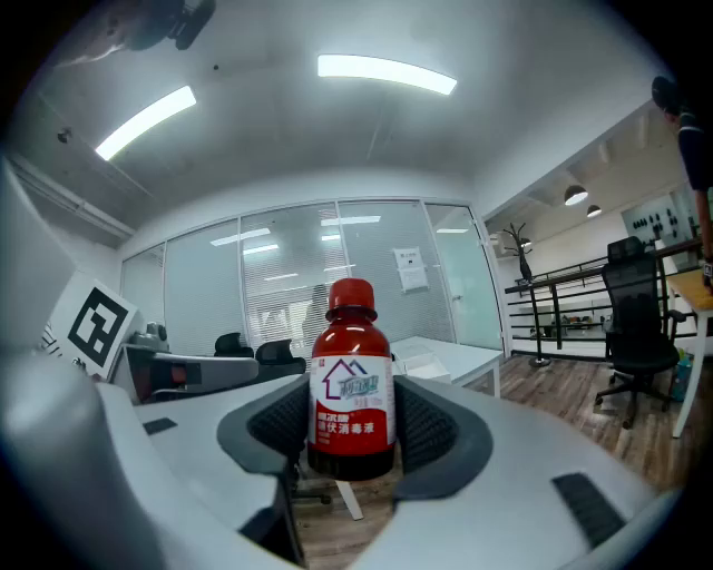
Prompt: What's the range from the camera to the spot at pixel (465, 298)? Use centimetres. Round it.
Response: Depth: 186 centimetres.

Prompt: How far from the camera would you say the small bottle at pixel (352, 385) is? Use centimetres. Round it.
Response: It's about 7 centimetres away.

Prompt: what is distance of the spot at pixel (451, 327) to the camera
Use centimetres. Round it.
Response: Estimated at 173 centimetres.

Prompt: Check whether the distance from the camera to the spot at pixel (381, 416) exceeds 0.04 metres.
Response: yes

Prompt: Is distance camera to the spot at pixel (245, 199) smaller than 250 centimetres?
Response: yes

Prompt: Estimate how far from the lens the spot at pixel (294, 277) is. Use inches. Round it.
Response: Somewhere near 60 inches.

